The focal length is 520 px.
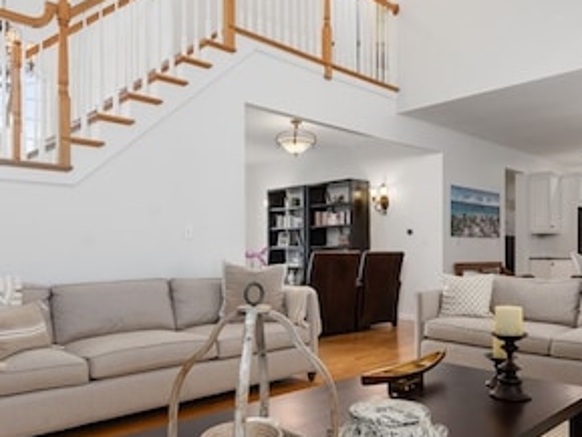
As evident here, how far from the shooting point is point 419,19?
582 centimetres

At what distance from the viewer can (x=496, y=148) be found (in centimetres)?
760

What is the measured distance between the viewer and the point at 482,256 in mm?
7261

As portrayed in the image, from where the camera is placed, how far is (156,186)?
13.6ft

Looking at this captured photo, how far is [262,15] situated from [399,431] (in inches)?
199

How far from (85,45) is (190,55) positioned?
1334mm

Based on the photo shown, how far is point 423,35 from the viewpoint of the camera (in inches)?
227

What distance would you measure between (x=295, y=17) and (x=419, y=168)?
251 cm

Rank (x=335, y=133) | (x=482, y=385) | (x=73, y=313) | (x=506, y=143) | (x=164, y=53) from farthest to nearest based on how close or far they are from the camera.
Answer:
(x=506, y=143)
(x=335, y=133)
(x=164, y=53)
(x=73, y=313)
(x=482, y=385)

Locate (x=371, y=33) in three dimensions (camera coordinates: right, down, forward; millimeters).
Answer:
(955, -2106, 6105)

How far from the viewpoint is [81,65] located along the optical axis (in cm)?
508

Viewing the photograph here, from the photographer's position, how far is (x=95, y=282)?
11.5ft

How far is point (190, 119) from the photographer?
4.35m

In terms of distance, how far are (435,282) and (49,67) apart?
16.9 ft

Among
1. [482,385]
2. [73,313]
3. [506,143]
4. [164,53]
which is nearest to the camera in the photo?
[482,385]

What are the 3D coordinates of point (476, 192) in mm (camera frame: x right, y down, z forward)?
(2621, -349, 7178)

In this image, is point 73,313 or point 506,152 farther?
point 506,152

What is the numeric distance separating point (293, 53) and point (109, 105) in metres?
1.81

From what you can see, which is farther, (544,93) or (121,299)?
(544,93)

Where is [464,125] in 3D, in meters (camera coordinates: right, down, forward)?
(2.24, -1.17, 6.64)

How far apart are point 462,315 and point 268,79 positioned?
2707 millimetres

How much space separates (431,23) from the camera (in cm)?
569

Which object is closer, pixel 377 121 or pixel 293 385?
pixel 293 385
